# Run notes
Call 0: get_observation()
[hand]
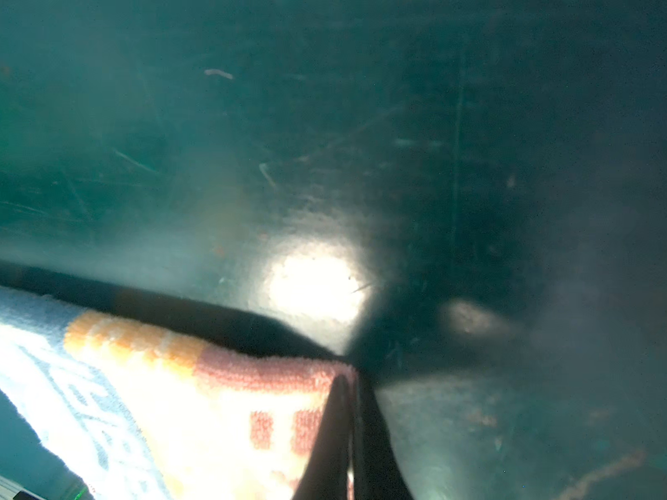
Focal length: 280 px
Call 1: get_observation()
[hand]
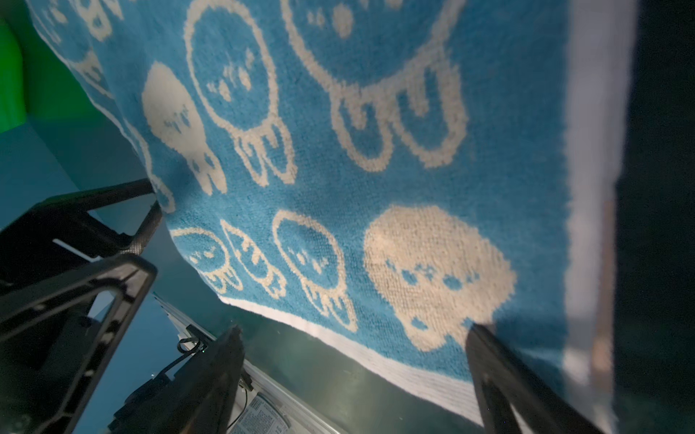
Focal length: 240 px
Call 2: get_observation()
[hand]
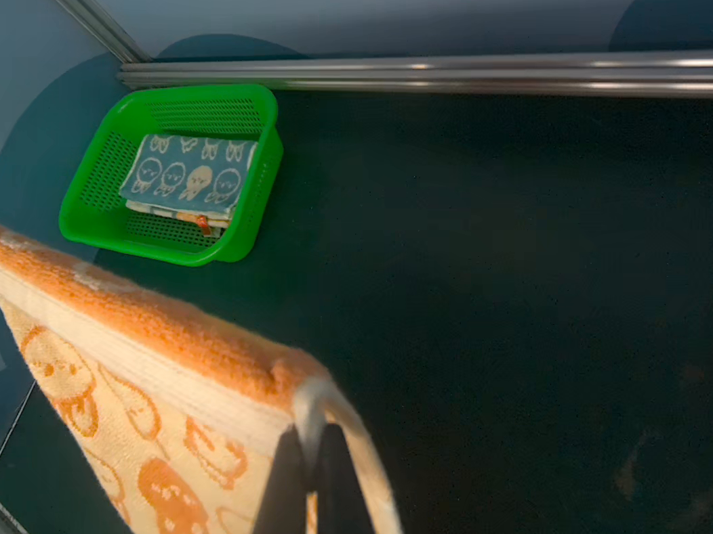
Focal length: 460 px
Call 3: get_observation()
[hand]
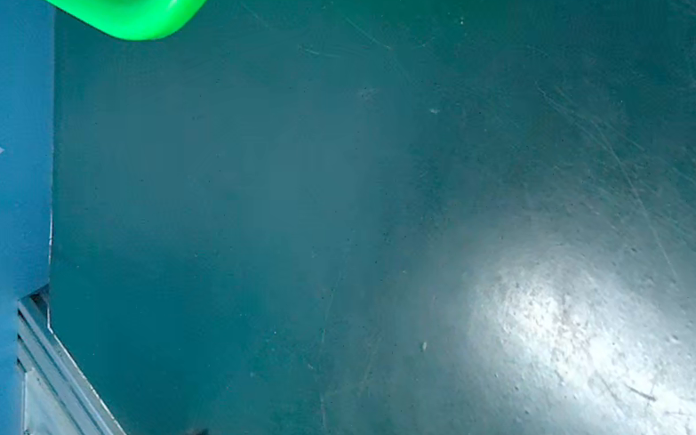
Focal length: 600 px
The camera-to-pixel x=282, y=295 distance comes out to 37 centimetres.
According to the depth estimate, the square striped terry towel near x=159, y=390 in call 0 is 11 centimetres from the camera.
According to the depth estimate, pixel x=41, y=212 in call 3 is 68 centimetres from the camera.
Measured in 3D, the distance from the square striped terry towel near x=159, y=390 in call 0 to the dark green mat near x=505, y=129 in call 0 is 14 centimetres.
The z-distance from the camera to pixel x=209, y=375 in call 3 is 45 centimetres.
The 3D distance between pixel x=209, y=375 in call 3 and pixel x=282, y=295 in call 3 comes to 11 centimetres.
